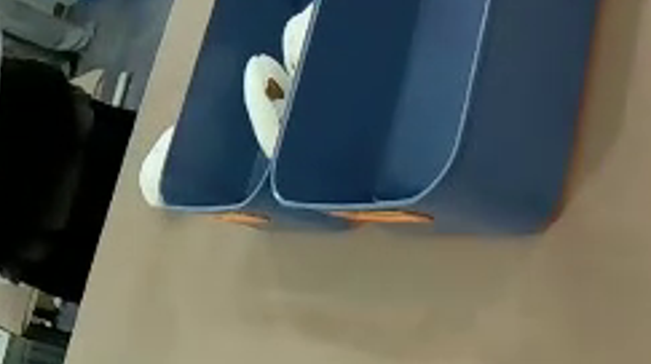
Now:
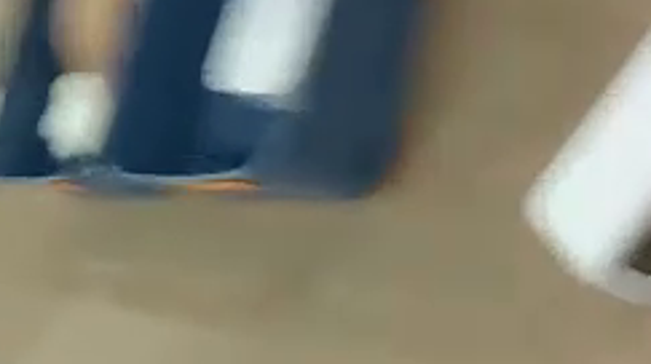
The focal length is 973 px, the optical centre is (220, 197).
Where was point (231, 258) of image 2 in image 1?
[401, 293]
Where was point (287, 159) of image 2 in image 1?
[457, 192]
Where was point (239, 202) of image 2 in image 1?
[415, 237]
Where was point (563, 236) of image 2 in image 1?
out of view
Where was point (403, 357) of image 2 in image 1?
out of view
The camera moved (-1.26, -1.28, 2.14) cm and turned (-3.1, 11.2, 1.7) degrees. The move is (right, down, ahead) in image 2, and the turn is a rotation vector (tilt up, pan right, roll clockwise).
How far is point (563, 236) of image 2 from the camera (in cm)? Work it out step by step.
Same point in image 1: out of view, so can't triangulate
Depth ≈ 38.4 cm
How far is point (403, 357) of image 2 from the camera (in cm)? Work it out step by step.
Same point in image 1: out of view, so can't triangulate
Depth ≈ 52.2 cm
